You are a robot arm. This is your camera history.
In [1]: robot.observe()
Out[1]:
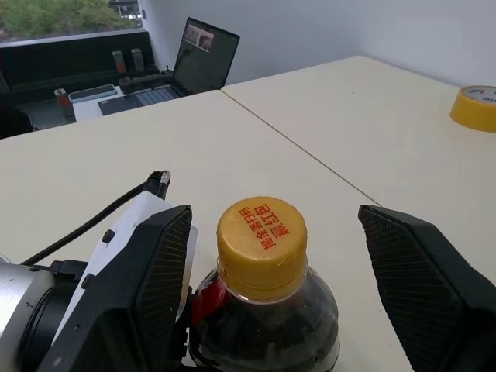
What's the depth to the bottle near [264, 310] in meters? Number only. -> 0.100
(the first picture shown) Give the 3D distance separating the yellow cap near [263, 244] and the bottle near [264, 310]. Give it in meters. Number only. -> 0.027
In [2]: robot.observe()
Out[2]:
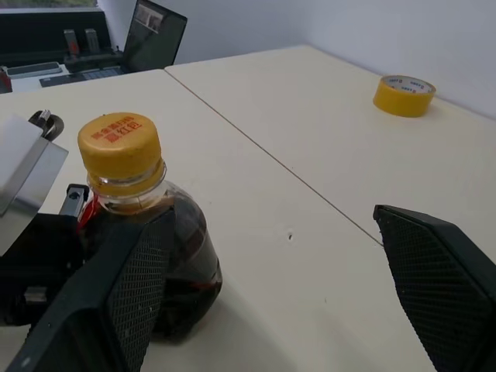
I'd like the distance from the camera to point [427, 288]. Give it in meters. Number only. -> 0.074
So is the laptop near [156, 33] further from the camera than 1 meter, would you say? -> No.
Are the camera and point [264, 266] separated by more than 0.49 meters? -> No.
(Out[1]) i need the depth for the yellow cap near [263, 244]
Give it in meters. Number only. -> 0.088
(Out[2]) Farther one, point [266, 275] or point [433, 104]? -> point [433, 104]
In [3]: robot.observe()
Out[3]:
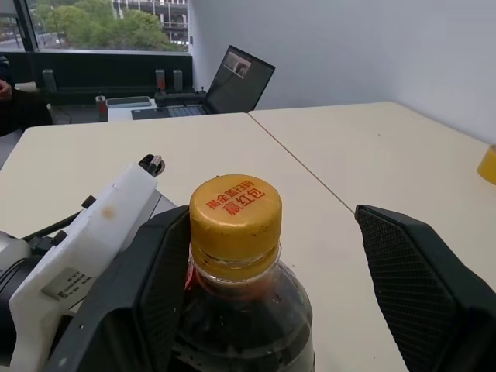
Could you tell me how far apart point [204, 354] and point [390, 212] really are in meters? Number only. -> 0.072
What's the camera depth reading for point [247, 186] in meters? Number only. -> 0.097
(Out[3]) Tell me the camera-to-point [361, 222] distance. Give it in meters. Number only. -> 0.097
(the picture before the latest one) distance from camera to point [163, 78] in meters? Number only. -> 0.560
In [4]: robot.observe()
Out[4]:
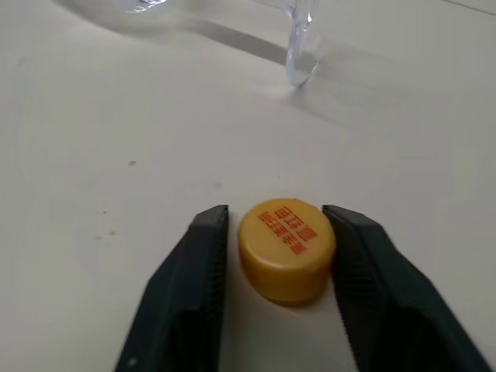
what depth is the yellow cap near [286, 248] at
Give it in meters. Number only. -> 0.087
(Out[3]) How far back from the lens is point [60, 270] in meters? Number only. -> 0.091
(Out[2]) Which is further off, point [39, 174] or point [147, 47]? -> point [147, 47]
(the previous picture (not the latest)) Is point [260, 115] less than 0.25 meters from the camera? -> No.
